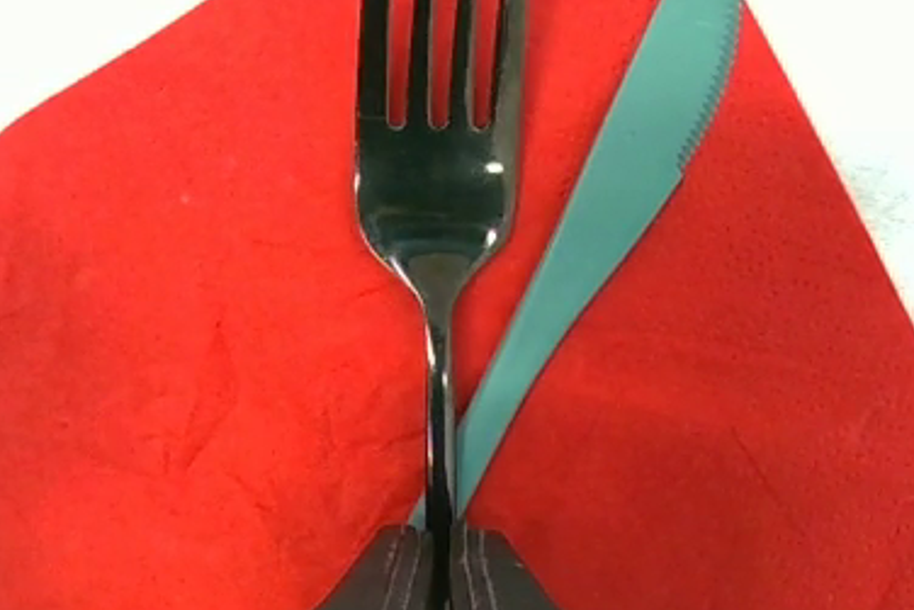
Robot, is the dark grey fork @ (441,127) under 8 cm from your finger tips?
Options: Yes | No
Yes
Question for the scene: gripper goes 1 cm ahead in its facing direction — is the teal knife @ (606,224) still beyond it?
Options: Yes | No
Yes
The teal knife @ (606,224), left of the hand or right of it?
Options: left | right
right
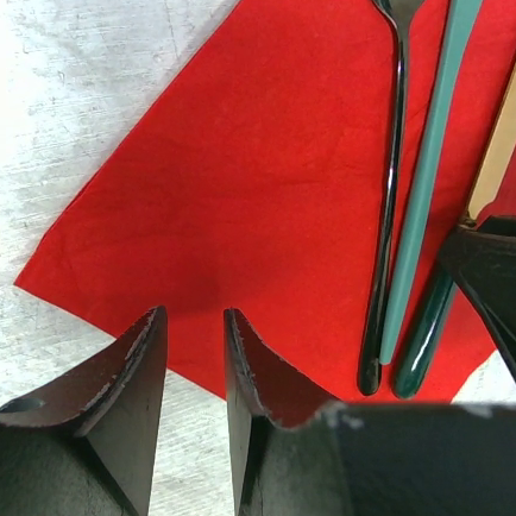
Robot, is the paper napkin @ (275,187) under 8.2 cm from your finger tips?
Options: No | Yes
Yes
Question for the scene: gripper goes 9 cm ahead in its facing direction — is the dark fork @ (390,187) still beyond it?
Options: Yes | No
No
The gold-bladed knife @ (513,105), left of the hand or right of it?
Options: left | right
right
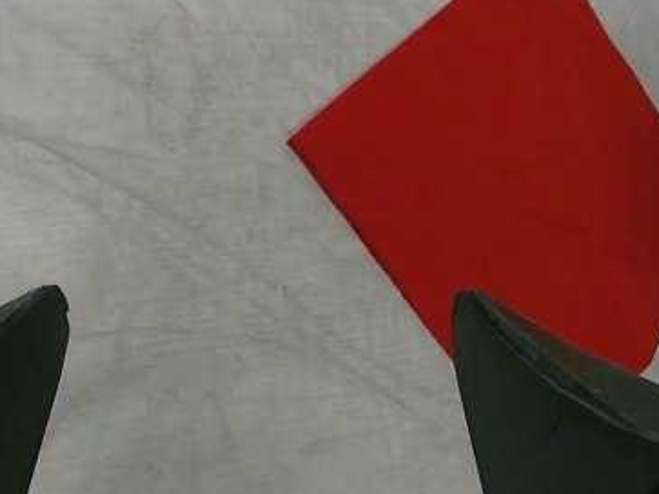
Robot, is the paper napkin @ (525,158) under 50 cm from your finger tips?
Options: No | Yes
Yes
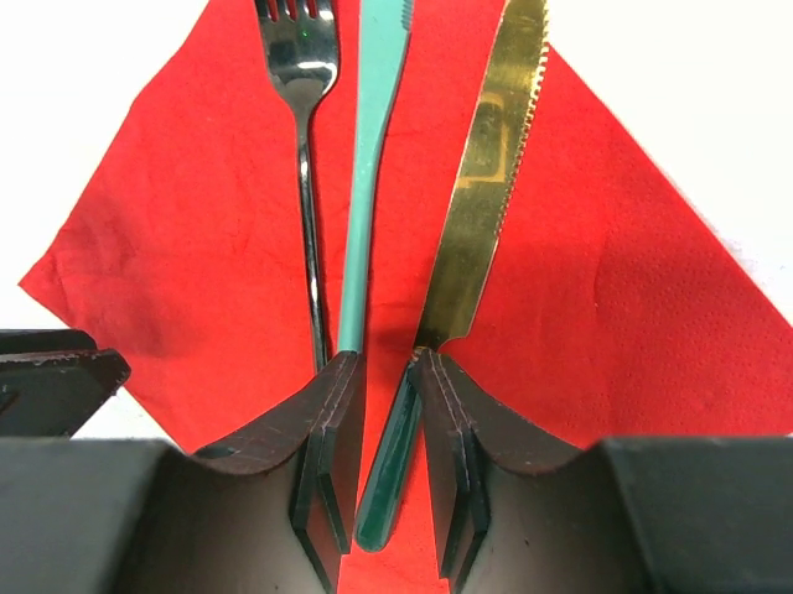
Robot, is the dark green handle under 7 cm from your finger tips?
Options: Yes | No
Yes
